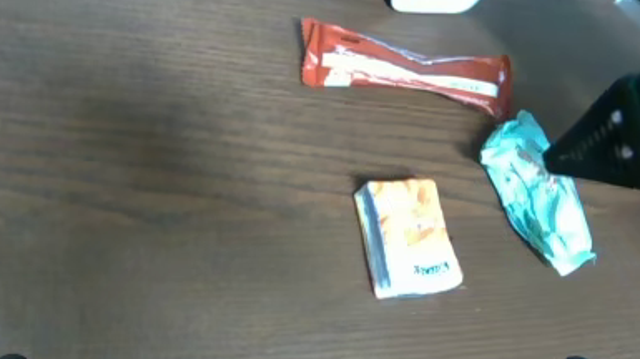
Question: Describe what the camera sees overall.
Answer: A dark wooden surface is seen from above with a few small packaged items on its right side. There is a reddish-brown wrapper, a crinkled turquoise packet and a small white and orange pack. A dark gripper finger reaches in from the right edge, and part of a white object shows at the top.

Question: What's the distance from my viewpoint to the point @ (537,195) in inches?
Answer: 15.6 inches

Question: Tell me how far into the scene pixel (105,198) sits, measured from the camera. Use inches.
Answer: 12.5 inches

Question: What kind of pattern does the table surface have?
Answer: Dark wood grain

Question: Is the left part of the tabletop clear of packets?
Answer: Yes, it is clear.

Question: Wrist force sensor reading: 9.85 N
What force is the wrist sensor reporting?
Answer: 9.85 N

